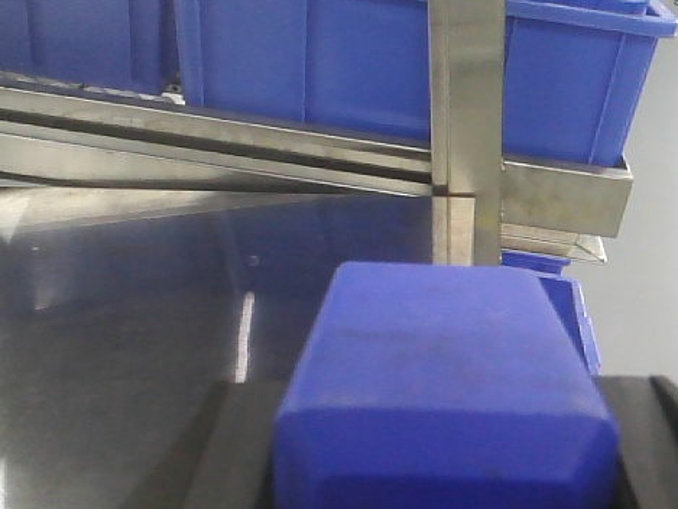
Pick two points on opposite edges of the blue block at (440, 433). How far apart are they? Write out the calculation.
Physical span ≈ 3.9 cm
Opposite edges: (276, 433), (616, 433)
Span in pixels = 616 − 276 = 340 px
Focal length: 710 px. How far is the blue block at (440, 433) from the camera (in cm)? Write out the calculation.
Depth = focal length × physical span ÷ span in pixels = 710 × 3.9 ÷ 340 = 8.1 cm
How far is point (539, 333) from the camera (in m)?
0.10
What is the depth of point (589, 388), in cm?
8.7
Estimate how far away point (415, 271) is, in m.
0.12
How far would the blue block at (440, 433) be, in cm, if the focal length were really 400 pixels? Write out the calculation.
Depth = focal length × physical span ÷ span in pixels = 400 × 3.9 ÷ 340 = 4.6 cm
